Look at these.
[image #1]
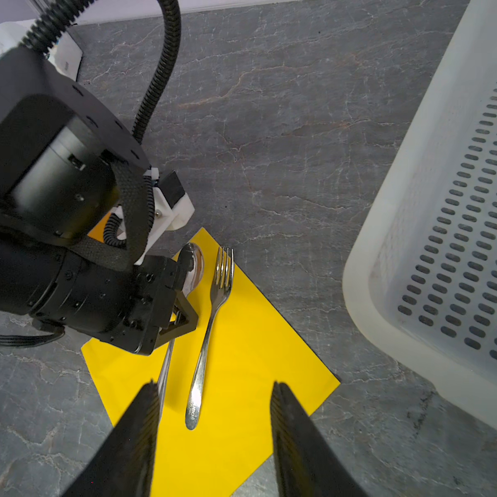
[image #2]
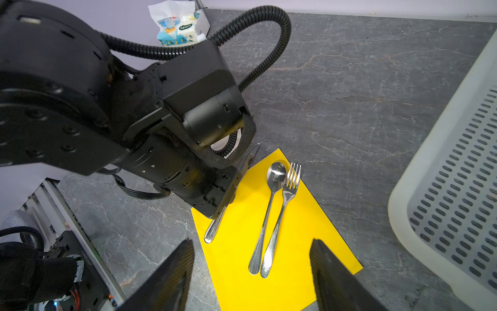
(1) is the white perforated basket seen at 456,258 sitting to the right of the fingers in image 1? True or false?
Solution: True.
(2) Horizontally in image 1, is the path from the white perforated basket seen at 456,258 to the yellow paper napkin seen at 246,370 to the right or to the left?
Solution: left
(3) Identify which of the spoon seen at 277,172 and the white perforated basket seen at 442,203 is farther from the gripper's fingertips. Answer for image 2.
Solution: white perforated basket
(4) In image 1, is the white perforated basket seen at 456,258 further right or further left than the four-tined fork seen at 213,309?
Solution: right
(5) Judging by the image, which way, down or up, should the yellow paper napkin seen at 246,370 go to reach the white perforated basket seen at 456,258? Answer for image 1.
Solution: up
